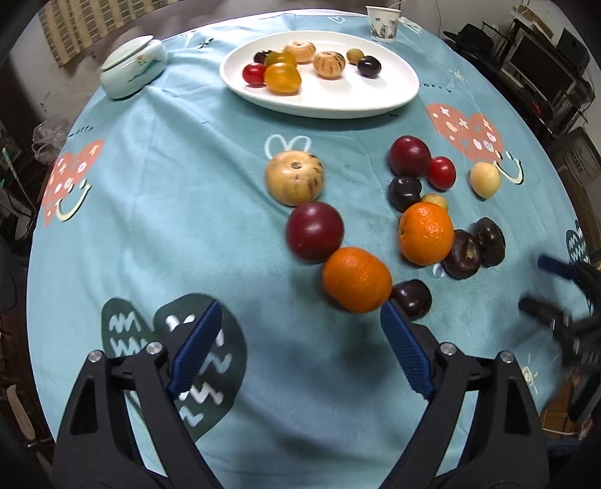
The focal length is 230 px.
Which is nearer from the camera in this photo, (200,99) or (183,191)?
(183,191)

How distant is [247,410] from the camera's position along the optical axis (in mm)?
122

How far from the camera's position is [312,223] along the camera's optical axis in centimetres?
14.1

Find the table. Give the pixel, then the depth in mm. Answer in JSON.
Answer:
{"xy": [158, 196], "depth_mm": 183}

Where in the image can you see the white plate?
[376, 102]

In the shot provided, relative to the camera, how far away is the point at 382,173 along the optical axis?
19.3 cm

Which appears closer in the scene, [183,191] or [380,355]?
[380,355]

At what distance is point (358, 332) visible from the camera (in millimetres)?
146

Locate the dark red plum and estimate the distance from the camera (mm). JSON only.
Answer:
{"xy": [314, 231], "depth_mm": 141}

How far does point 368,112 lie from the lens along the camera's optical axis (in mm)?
187

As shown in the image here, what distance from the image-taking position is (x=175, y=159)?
0.199m

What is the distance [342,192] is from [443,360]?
149 mm

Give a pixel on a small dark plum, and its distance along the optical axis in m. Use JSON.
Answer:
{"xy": [411, 299], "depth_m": 0.135}

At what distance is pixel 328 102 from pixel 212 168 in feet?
0.476

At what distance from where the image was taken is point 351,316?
15.1cm

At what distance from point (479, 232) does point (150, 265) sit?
277 millimetres

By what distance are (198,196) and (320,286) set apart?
4.92 inches

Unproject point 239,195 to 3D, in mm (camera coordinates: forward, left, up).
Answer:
(185, 50, 36)

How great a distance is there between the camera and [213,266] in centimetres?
16.2

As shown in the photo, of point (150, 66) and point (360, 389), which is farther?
point (150, 66)

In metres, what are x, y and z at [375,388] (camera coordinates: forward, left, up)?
(0.130, -0.052, -0.105)
